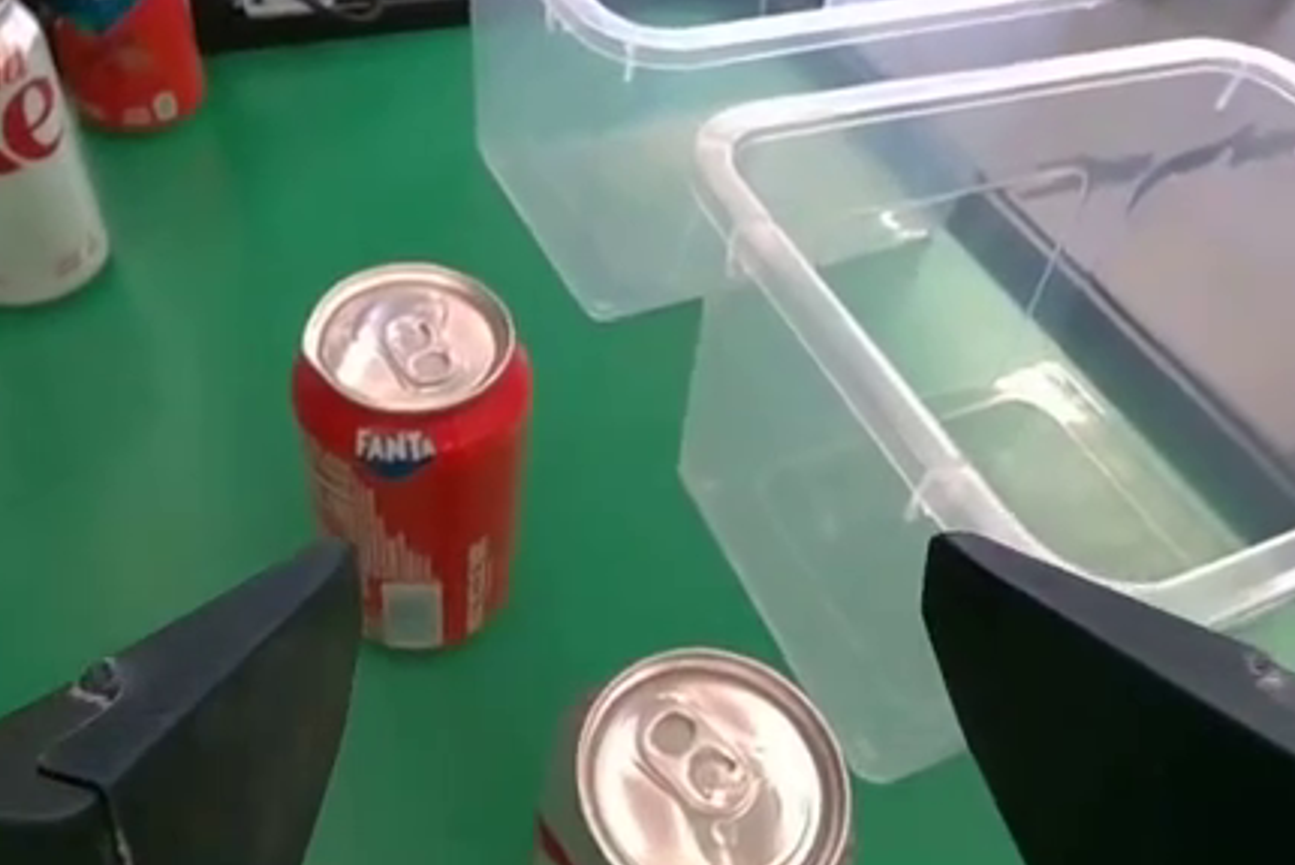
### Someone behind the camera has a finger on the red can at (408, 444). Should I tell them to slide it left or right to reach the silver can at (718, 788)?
right

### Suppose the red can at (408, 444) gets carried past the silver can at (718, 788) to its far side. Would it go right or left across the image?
right

